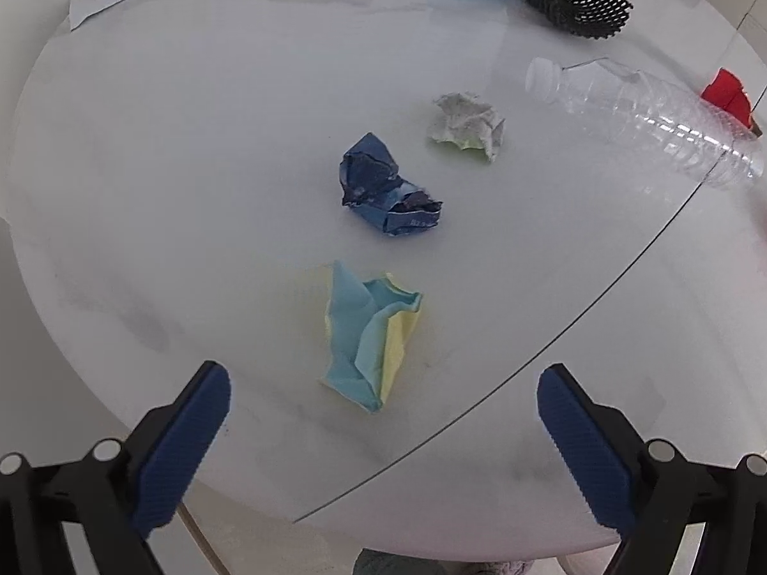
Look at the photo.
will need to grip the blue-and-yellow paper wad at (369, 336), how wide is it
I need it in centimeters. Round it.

around 4 cm

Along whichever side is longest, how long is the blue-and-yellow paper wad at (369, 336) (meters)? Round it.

around 0.06 m

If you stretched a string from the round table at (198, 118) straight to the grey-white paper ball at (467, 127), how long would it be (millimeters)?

around 186 mm

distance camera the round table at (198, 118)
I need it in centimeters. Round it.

around 25 cm

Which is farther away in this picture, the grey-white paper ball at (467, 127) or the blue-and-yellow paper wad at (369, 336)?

the grey-white paper ball

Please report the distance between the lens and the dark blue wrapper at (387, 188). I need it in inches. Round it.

around 8 in

